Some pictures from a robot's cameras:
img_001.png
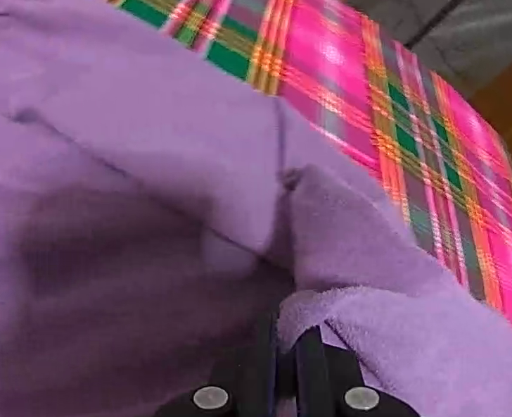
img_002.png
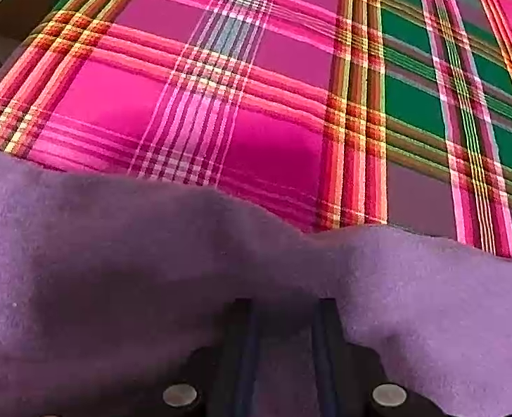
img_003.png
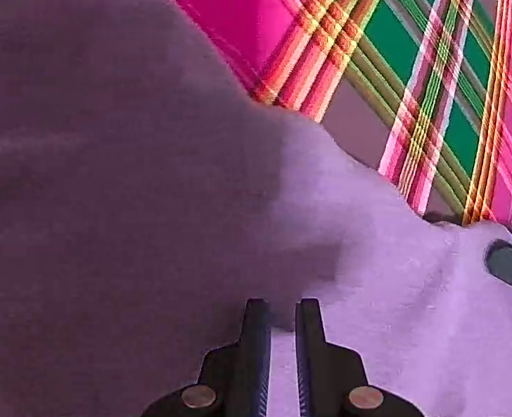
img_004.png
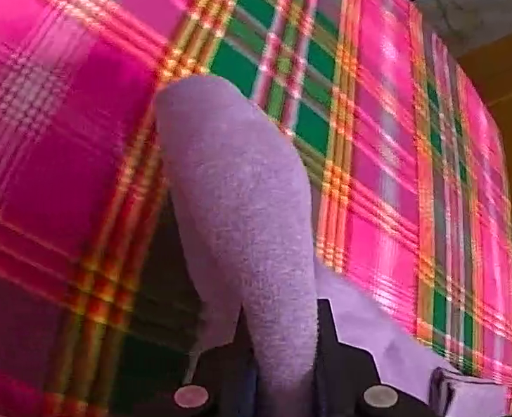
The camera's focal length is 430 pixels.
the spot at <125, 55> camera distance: 22.3 centimeters
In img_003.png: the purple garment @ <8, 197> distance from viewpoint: 8.6 centimeters
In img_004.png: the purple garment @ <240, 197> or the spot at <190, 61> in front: the purple garment @ <240, 197>
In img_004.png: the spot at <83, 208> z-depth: 18.8 centimeters
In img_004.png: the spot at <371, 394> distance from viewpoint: 8.0 centimeters
